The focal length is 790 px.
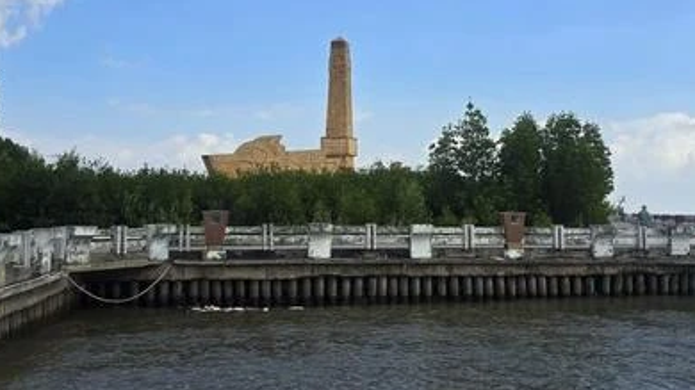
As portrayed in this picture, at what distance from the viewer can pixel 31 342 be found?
2172cm

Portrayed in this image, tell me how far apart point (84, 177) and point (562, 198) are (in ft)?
95.1

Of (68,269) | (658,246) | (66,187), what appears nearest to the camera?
(68,269)

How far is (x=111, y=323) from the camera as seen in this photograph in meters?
25.8

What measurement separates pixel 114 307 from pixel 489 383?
17.0 metres

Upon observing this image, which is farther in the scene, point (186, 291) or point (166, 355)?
point (186, 291)

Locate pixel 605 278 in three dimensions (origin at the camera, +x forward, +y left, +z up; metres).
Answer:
(33.19, -11.01, -3.58)

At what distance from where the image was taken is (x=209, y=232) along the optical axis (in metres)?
30.2

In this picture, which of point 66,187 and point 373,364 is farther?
point 66,187

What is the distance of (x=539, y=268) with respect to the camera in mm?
32075

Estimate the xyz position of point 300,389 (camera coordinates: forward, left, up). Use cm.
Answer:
(1634, 95, -397)

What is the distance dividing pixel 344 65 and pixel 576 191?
59.4 feet

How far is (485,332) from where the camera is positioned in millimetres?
24061

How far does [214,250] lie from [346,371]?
1320 centimetres

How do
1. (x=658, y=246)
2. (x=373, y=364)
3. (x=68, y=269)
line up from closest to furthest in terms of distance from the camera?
1. (x=373, y=364)
2. (x=68, y=269)
3. (x=658, y=246)

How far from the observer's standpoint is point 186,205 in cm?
4307

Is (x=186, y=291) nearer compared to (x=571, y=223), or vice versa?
(x=186, y=291)

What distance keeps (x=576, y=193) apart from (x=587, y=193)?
688 mm

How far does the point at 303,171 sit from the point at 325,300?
19317mm

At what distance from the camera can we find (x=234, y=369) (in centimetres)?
1829

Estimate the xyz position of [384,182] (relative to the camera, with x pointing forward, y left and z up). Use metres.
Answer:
(47.05, -2.21, 0.75)

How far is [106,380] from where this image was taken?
56.5 feet

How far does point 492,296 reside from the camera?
31.6 meters
